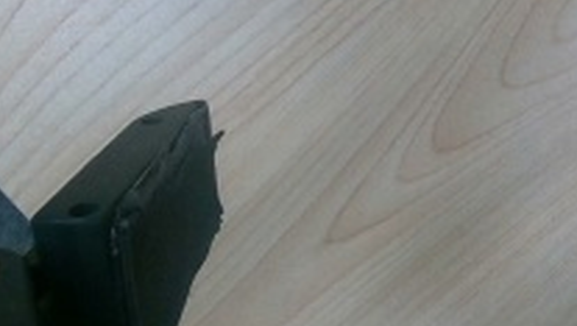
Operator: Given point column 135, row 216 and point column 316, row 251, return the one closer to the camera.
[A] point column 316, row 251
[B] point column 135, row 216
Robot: B
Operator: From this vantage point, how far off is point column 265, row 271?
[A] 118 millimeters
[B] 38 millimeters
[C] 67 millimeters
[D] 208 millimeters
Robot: D
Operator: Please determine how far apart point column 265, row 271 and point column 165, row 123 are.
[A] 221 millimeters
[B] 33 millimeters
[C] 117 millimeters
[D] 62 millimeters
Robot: C
